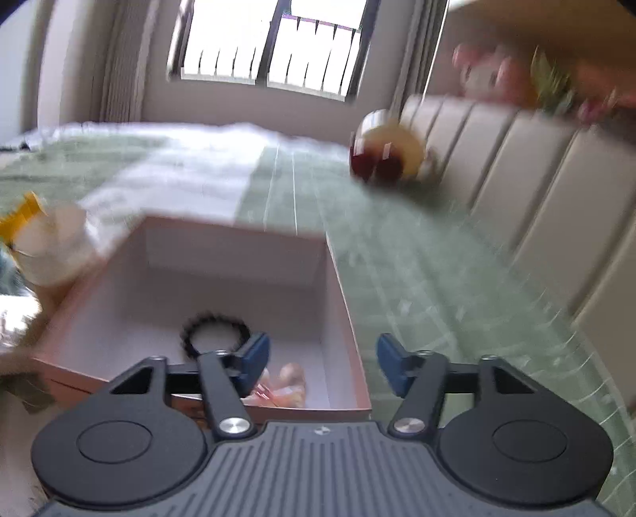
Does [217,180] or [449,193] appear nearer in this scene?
[217,180]

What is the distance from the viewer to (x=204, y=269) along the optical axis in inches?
11.64

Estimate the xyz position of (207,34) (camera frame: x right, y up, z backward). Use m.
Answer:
(-0.845, 1.729, -1.544)

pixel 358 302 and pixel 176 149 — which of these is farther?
pixel 176 149

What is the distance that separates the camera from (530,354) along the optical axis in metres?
0.300

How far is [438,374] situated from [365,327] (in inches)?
8.62

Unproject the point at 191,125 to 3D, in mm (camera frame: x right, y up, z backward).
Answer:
(-956, 1050, -1835)

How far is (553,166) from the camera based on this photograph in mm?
402

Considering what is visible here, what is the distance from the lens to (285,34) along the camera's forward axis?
1.631m

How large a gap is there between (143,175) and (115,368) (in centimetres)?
49.9

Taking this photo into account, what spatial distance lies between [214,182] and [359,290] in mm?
396

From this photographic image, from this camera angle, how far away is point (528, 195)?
0.465 meters

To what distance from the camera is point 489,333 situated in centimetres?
32.4

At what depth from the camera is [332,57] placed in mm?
1753

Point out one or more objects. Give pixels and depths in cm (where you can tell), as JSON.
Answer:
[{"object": "black hair tie", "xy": [214, 330]}, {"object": "padded headboard", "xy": [536, 191], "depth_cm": 44.2}, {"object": "pink box", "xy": [341, 286]}, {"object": "round plush", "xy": [385, 151], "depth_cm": 76.3}]

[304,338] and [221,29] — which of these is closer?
[304,338]

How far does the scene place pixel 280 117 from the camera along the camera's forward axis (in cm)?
190.7

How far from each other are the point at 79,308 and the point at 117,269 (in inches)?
2.64
